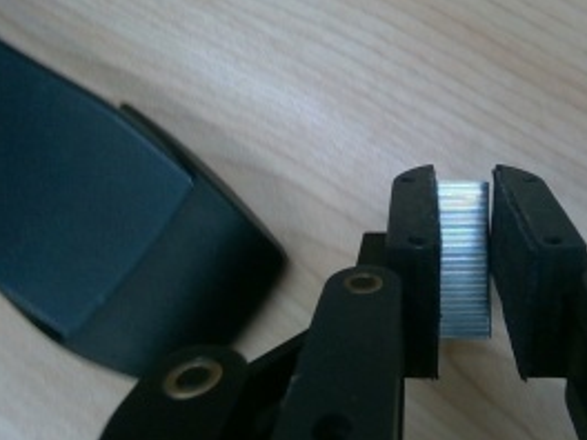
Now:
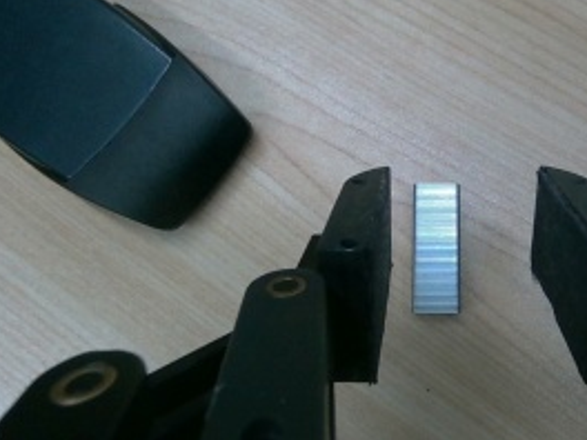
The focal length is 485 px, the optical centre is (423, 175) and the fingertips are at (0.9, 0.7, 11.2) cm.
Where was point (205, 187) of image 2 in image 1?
[234, 324]
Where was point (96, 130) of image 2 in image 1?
[102, 269]
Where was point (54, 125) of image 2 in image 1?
[53, 266]
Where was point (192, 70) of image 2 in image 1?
[215, 190]
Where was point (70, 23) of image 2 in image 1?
[68, 134]
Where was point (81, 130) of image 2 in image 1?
[83, 270]
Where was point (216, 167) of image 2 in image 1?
[246, 307]
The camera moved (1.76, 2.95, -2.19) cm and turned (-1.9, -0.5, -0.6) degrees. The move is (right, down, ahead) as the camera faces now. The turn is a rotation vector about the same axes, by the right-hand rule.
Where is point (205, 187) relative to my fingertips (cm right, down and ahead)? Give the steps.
In image 1: (234, 324)
Lens distortion: small
Corrected for the turn = (234, 324) rotated by (1.9, 0.5, 0.6) degrees = (239, 304)
Shift in y = 304 - 187 = 117 px
Pixels from centre = 304 - 175 = 129 px
Depth = (focal length * move down - pixels from centre * move ahead) / shift = (485 * 2.95 - 129 * (-2.19)) / 117 = (1430.75 - (-282.51)) / 117 = 1713.26 / 117 = 14.6 cm
Right of the camera = (x - centre x) * depth / focal length = (205 - 423) * 14.6 / 485 = -6.6 cm
Down from the camera = (y - centre y) * depth / focal length = (187 - 175) * 14.6 / 485 = 0.4 cm
Offset = (right, down, depth) - fingertips = (-6.6, 0.4, 14.6) - (0.9, 0.7, 11.2) = (-7.5, -0.3, 3.4) cm
Between the fingers? no
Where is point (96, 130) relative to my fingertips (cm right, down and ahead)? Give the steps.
In image 1: (102, 269)
Lens distortion: small
Corrected for the turn = (102, 269) rotated by (1.9, 0.5, 0.6) degrees = (109, 249)
Shift in y = 249 - 130 = 119 px
Pixels from centre = 249 - 175 = 74 px
Depth = (focal length * move down - pixels from centre * move ahead) / shift = (485 * 2.95 - 74 * (-2.19)) / 119 = (1430.75 - (-162.06)) / 119 = 1592.81 / 119 = 13.4 cm
Right of the camera = (x - centre x) * depth / focal length = (96 - 423) * 13.4 / 485 = -9.0 cm
Down from the camera = (y - centre y) * depth / focal length = (130 - 175) * 13.4 / 485 = -1.2 cm
Offset = (right, down, depth) - fingertips = (-9.0, -1.2, 13.4) - (0.9, 0.7, 11.2) = (-9.9, -1.9, 2.2) cm
Between the fingers? no
